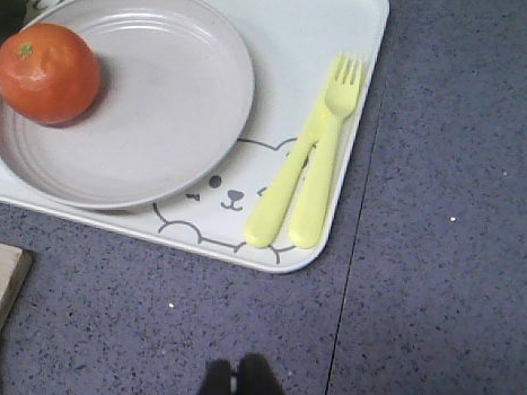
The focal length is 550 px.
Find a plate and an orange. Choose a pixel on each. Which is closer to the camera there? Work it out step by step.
Plate: pixel (167, 114), depth ≈ 43.3 cm
Orange: pixel (47, 66), depth ≈ 38.4 cm
Depths: 38.4 < 43.3
Closer to the camera: orange
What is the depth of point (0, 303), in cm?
36.4
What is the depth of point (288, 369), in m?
0.351
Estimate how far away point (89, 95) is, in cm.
41.0
